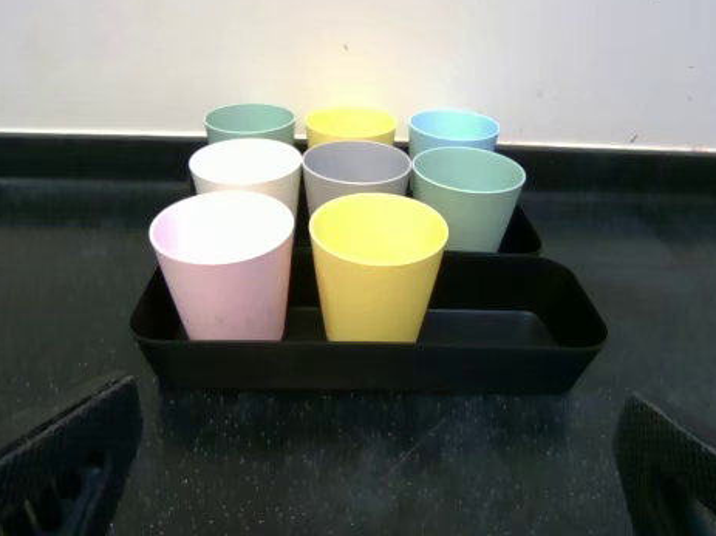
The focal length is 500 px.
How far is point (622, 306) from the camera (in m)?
0.36
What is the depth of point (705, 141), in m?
0.53
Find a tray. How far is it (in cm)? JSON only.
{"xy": [495, 294], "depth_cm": 33.7}
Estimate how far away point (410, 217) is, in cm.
29.2
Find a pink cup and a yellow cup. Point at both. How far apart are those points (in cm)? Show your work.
Pink cup: pixel (220, 232), depth ≈ 29.4 cm
Yellow cup: pixel (379, 232), depth ≈ 30.2 cm
Difference across the image ≈ 9.4 cm
Depth difference = 30.2 - 29.4 = 0.8 cm
Total distance = sqrt(difference across the image^2 + depth difference^2) = sqrt(9.4^2 + 0.8^2) = 9.4 cm
